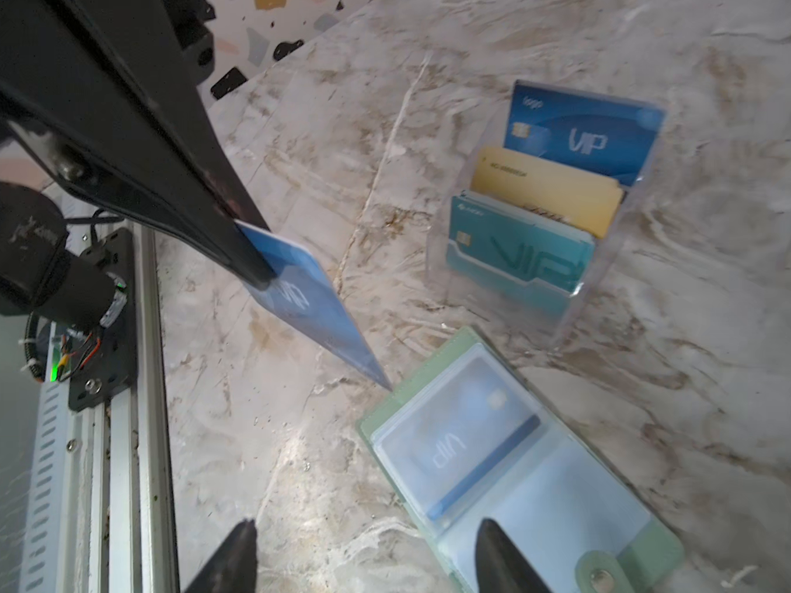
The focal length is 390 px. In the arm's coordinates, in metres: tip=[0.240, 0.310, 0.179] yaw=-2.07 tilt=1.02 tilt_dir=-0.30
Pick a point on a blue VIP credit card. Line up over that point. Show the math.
Blue VIP credit card: at (593, 133)
Going straight down, the gripper lands at: (448, 551)
Offset right in the image ≈ 0.120 m
Offset up in the image ≈ 0.204 m
Image right, in the arm's axes = (cos(yaw), sin(yaw)) = (cos(-2.07), sin(-2.07)) = (-0.479, -0.878)
Image up, in the arm's axes = (-sin(yaw), cos(yaw)) = (0.878, -0.479)
Move = offset right × image right + offset up × image up = 0.120 × (-0.479, -0.878) + 0.204 × (0.878, -0.479) = (0.122, -0.203) m
Target = tip + move = (0.240, 0.310) + (0.122, -0.203) = (0.362, 0.107) m
Length of the move = √(0.122² + (-0.203)²) = 0.237 m
Lined up before the move (within 0.02 m)? 0.237 ≥ 0.02, so no
